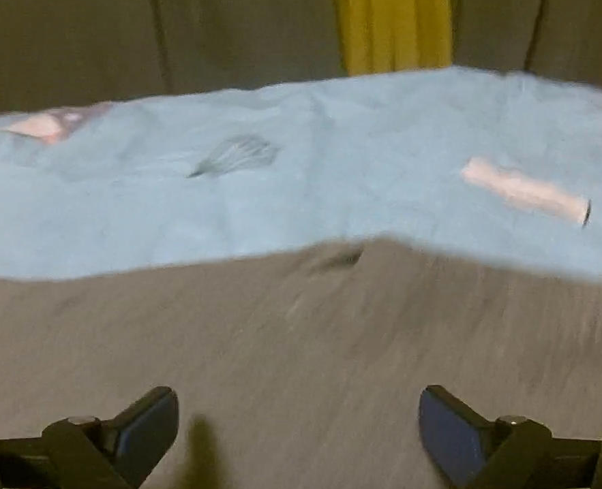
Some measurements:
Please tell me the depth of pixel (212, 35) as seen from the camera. 102.8 cm
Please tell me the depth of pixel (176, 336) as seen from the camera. 21.0 cm
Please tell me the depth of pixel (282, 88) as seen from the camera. 42.5 cm
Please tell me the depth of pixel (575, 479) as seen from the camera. 7.9 cm
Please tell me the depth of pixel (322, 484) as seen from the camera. 16.1 cm
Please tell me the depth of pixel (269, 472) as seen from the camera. 16.6 cm
